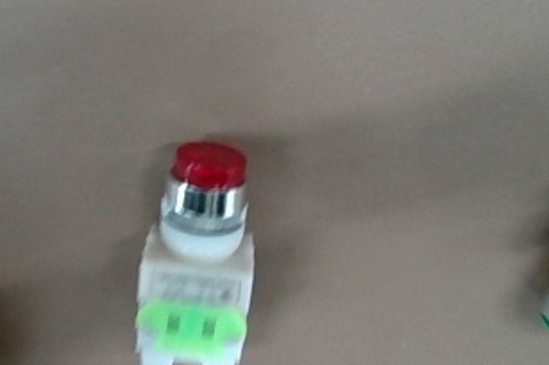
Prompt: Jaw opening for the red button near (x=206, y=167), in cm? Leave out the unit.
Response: 2.1

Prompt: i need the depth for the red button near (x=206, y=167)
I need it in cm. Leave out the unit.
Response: 21.7

